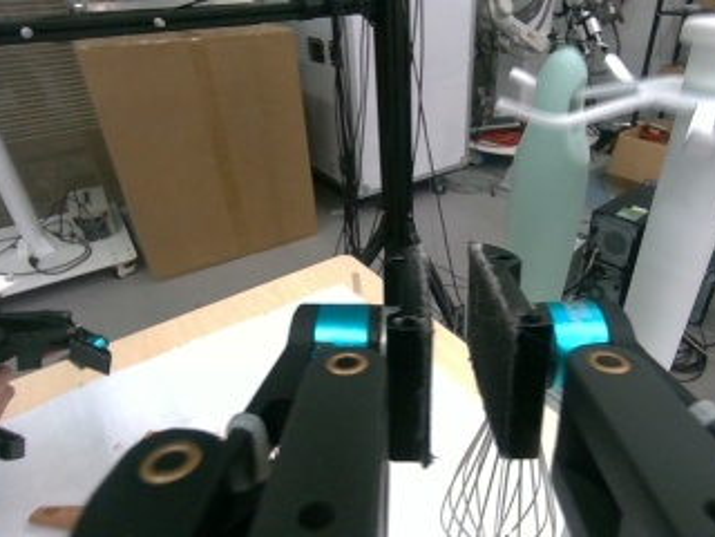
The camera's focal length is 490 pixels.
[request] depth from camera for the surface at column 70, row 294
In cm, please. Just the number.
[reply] 201
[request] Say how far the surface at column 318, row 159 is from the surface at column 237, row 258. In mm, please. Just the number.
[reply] 750
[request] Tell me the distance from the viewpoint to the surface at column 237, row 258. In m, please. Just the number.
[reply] 2.17
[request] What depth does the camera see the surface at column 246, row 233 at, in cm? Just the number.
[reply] 216
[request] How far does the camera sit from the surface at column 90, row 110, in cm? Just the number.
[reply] 238
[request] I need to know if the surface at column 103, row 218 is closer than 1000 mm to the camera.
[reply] No
